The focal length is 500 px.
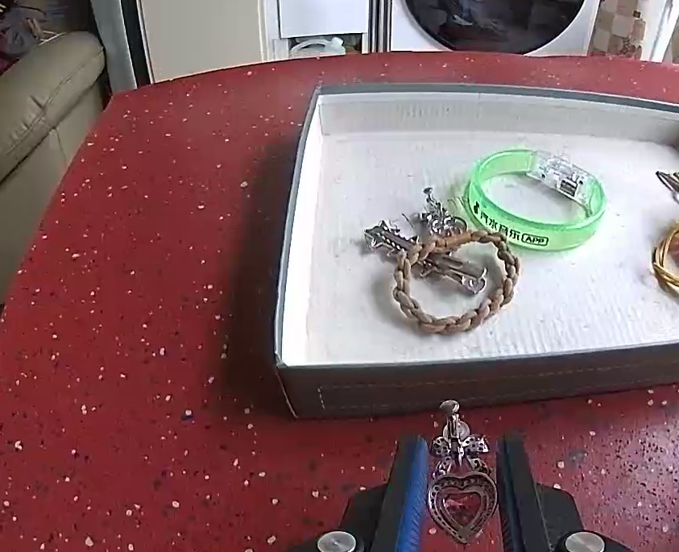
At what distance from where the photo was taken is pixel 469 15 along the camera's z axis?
3.735ft

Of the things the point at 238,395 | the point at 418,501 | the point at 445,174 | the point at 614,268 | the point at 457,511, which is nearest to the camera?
the point at 418,501

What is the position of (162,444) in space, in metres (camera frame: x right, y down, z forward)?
(-0.073, 0.063, 0.181)

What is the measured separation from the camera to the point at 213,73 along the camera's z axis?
0.429 metres

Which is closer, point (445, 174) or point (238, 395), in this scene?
point (238, 395)

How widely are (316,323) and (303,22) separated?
121.6cm

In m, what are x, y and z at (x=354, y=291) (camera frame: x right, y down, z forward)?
(0.007, 0.007, 0.221)

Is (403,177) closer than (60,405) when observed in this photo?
No

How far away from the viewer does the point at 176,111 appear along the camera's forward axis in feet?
1.268

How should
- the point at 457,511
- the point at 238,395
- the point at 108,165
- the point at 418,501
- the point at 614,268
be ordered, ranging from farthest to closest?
1. the point at 108,165
2. the point at 614,268
3. the point at 238,395
4. the point at 457,511
5. the point at 418,501

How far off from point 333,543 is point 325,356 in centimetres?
12.4

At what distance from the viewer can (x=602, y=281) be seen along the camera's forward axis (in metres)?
0.211

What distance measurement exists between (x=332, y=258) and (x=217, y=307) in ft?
0.194

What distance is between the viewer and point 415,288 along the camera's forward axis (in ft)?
0.713

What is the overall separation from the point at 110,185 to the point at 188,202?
0.078 metres

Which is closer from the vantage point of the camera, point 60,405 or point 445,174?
point 60,405

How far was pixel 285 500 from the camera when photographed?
16.1 cm

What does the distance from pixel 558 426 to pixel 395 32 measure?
1.233 metres

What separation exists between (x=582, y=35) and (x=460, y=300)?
4.346 feet

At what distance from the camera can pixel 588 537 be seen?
0.068 meters

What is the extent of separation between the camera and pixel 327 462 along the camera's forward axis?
0.170 meters

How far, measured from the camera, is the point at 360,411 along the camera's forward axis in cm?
17.6

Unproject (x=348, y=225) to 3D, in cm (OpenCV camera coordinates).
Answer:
(0.4, -2.6, 25.3)
